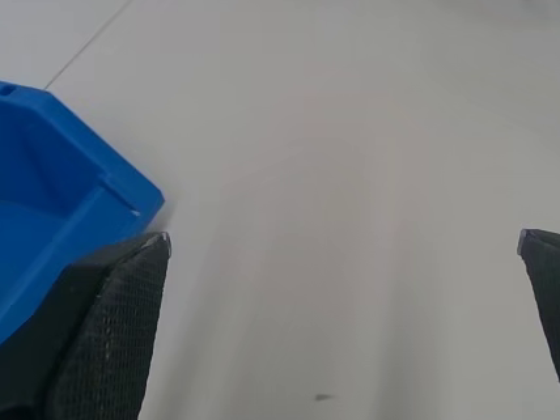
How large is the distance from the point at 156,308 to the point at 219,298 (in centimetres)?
13.5

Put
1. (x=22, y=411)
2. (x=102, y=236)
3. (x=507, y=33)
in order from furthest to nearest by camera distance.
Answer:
(x=507, y=33)
(x=102, y=236)
(x=22, y=411)

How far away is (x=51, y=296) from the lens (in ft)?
0.240

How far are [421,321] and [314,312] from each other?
0.150ft

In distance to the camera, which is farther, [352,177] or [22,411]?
[352,177]

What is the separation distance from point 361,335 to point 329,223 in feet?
0.195

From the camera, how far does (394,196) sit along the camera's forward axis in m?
0.258

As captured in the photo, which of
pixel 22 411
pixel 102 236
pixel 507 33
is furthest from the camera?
pixel 507 33

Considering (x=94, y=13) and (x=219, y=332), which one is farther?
(x=94, y=13)

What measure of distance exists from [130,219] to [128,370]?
0.142 meters

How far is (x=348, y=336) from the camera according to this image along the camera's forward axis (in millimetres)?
215

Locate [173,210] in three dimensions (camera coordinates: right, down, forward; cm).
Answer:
(-5.3, 0.0, 25.9)

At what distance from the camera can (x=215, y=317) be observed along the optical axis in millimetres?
223

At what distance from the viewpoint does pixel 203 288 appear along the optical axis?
23.2 centimetres

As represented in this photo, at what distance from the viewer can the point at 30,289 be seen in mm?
182

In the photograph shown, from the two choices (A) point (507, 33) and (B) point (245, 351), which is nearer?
(B) point (245, 351)

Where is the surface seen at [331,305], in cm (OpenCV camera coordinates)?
(2.3, 4.2, 22.5)

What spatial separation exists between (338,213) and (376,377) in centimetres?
8.3

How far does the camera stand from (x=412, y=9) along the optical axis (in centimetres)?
36.9

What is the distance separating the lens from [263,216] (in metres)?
0.255

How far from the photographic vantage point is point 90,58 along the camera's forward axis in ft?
1.176

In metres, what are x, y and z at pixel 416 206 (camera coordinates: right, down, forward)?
(0.068, -0.002, 0.255)
